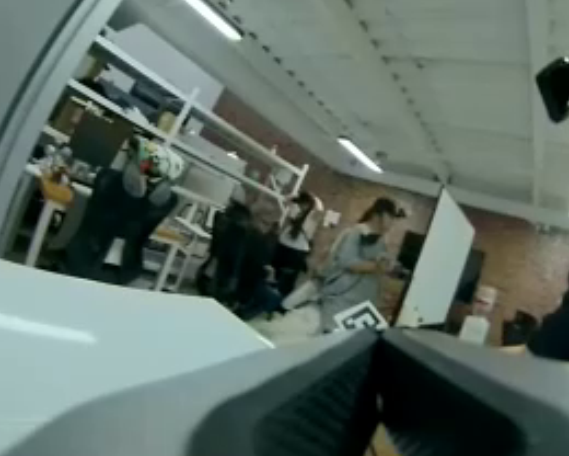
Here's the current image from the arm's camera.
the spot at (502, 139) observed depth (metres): 2.98
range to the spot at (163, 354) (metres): 0.32
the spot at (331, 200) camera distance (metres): 4.82
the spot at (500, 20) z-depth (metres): 1.55
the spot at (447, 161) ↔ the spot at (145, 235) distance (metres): 3.96
